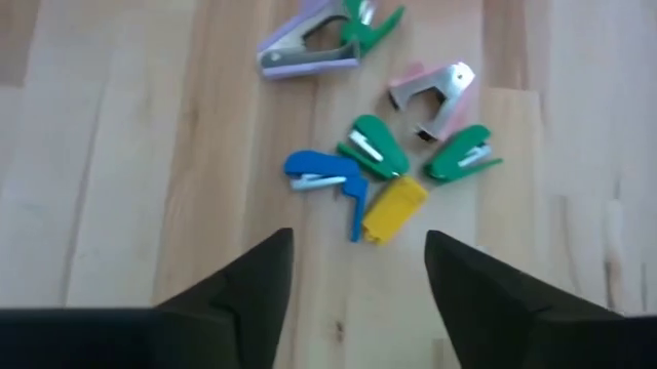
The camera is 187 millimetres above the work surface.
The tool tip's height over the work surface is 77 millimetres.
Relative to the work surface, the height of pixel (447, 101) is 16 millimetres.
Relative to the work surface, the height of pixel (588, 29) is 0 millimetres.
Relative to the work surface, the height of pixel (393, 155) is 15 millimetres.
